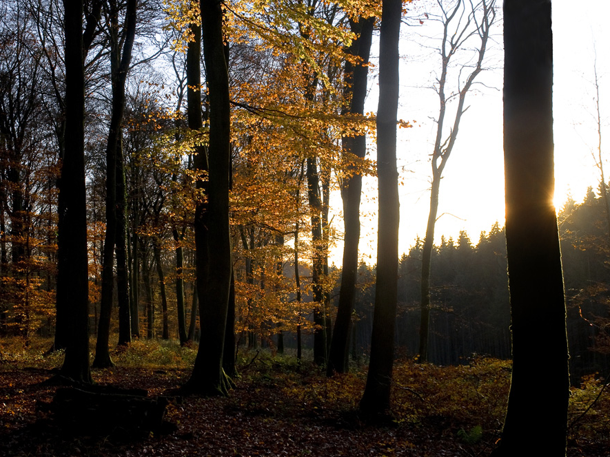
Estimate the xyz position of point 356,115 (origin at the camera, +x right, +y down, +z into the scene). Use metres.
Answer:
(1.04, -2.29, 8.64)

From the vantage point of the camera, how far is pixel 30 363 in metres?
12.8

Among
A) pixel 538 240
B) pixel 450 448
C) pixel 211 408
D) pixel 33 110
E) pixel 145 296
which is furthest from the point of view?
pixel 145 296

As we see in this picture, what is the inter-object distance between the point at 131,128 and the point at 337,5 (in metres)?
8.46

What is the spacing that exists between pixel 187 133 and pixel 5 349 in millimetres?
10968

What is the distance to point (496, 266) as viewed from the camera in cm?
4546

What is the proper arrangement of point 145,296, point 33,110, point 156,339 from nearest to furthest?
point 33,110, point 156,339, point 145,296

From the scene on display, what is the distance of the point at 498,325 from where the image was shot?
136 ft

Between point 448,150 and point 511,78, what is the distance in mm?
13240

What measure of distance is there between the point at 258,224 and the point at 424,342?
842cm

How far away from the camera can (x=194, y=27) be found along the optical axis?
11.1 meters

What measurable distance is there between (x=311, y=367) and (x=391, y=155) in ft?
31.1

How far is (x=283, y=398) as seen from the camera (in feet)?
30.3

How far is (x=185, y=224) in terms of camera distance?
11.7 metres

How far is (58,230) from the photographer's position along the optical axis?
16.2m

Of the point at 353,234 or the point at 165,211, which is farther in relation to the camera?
the point at 165,211

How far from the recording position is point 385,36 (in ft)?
26.5

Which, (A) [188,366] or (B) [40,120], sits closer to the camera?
(A) [188,366]

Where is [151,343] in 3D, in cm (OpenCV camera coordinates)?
(-722, 540, 2025)

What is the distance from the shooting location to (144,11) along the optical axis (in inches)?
568

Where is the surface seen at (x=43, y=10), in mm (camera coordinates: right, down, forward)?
(-8822, -7353, 14581)

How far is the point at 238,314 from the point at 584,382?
11.8 metres

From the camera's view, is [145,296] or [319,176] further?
[145,296]
